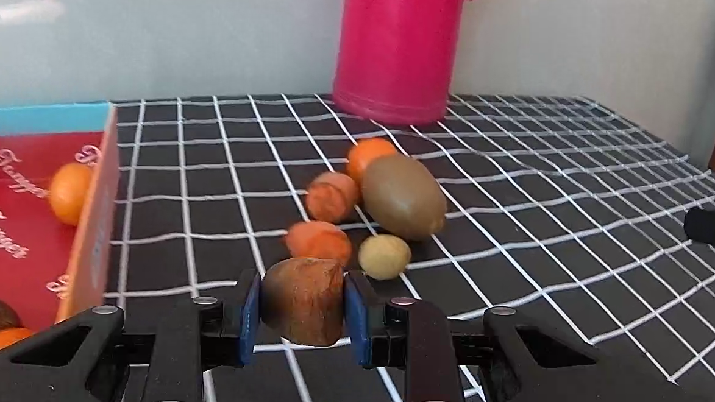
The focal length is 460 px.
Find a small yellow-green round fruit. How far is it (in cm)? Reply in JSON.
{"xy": [384, 256], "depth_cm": 23.4}
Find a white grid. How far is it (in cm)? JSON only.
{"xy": [547, 177], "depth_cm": 38.1}
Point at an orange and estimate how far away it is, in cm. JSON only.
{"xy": [71, 192], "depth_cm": 24.3}
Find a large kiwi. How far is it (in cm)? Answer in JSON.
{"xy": [402, 197], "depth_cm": 26.5}
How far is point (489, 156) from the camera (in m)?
0.408
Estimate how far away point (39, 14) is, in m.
0.426
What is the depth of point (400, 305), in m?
0.100
